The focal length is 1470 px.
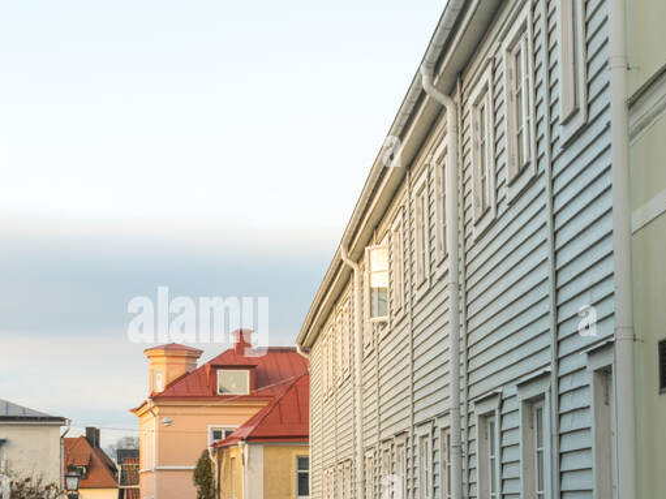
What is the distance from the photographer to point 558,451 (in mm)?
11819

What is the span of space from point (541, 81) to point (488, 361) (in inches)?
135

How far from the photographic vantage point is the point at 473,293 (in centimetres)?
1579

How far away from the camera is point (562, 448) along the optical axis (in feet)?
38.4

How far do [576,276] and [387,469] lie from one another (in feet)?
41.1

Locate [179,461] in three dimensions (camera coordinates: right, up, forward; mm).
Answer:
(-7829, -10829, 73978)

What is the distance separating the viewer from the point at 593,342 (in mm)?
10635

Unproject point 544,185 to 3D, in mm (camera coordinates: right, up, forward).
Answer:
(1717, 509, 12331)

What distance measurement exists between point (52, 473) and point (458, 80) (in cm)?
4468

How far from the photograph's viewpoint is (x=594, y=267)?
35.0 feet

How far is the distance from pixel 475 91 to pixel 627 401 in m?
6.93

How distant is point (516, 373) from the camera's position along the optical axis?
1339 centimetres

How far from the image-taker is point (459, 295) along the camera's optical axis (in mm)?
16500

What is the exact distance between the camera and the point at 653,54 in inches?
372

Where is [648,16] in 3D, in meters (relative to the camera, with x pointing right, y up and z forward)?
(1.96, 1.45, 9.59)

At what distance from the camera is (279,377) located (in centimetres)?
7827

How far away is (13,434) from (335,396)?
2983cm
